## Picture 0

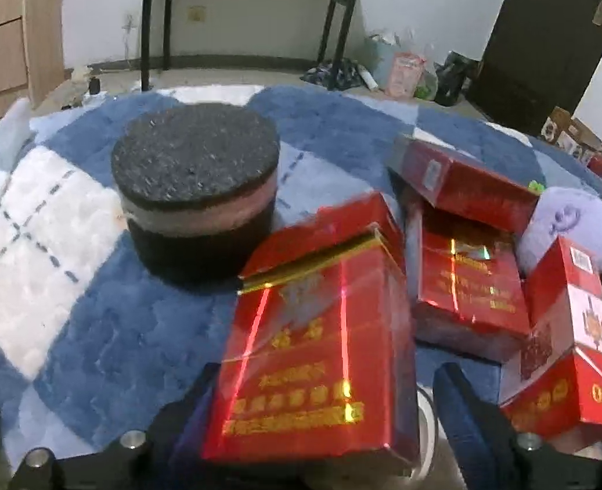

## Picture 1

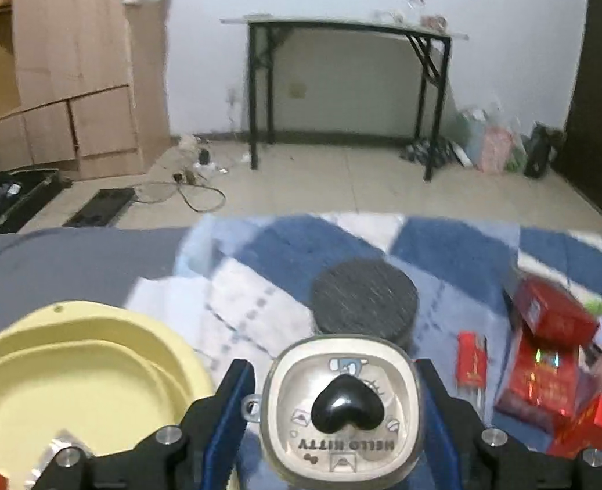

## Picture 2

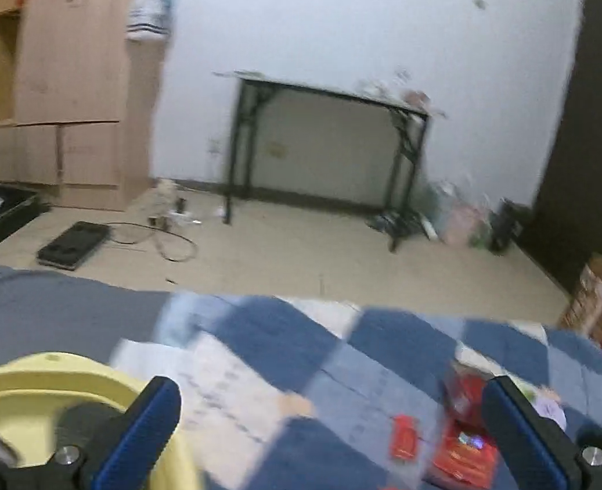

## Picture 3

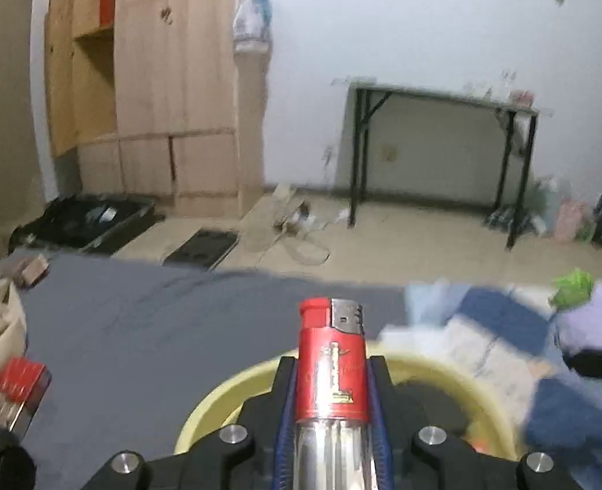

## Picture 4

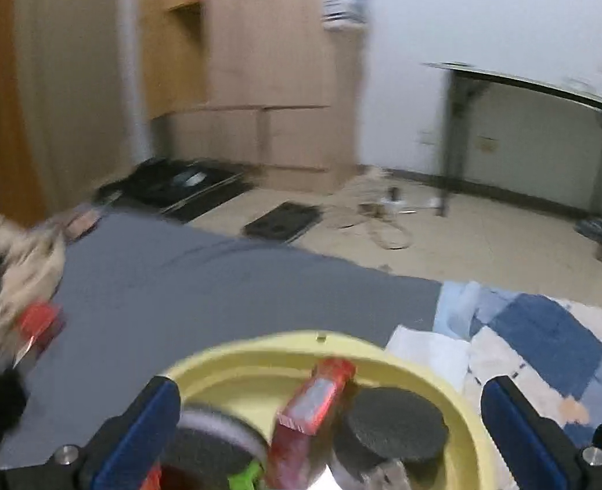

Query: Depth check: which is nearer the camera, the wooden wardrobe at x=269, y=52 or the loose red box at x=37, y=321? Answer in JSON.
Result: {"result": "loose red box"}
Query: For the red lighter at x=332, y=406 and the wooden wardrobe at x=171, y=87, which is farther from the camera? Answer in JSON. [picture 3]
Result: {"result": "wooden wardrobe"}
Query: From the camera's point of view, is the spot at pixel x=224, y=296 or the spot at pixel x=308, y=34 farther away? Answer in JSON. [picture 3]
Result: {"result": "spot at pixel x=308, y=34"}
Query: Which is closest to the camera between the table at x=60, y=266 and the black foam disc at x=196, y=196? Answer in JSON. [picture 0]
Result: {"result": "black foam disc"}
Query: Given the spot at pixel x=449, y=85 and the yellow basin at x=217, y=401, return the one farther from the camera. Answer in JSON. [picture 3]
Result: {"result": "spot at pixel x=449, y=85"}
